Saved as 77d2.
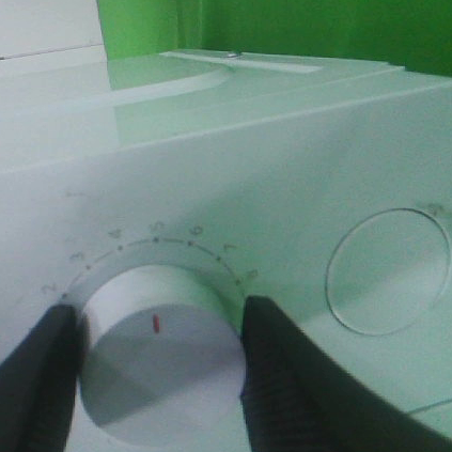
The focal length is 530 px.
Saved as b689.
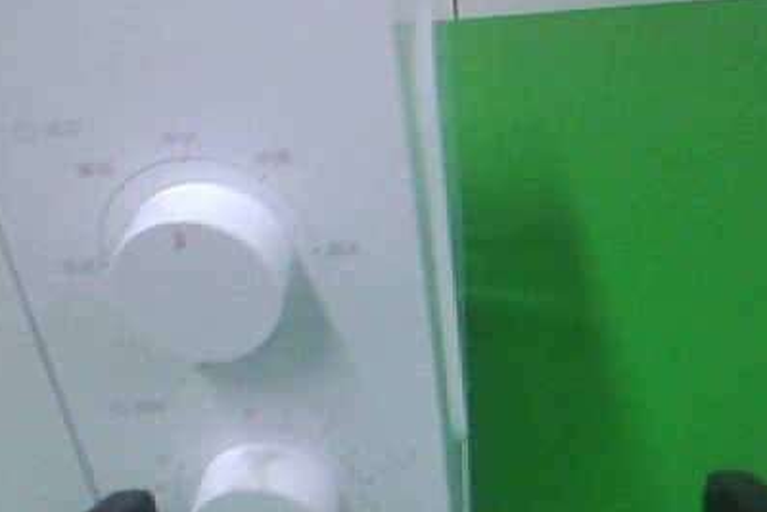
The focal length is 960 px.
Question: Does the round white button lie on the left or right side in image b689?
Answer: left

